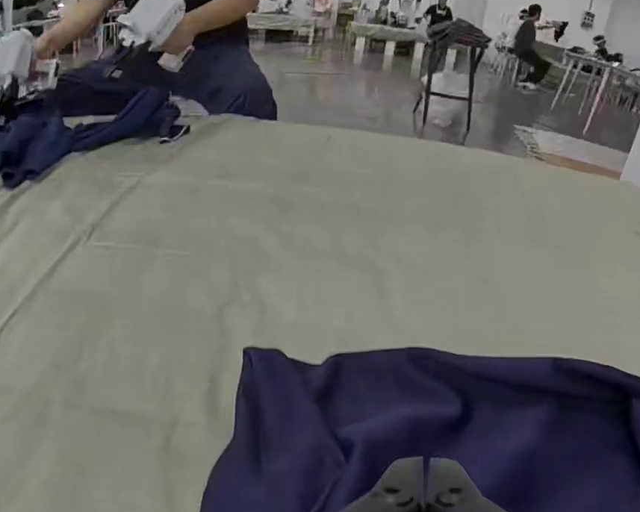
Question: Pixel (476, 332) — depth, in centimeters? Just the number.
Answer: 37.4

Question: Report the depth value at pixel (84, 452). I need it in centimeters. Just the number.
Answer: 25.8

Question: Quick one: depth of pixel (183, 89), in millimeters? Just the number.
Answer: 1125

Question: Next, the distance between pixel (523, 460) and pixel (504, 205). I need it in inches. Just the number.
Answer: 20.6

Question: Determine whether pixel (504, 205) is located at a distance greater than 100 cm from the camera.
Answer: No

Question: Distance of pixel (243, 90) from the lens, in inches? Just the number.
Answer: 39.4

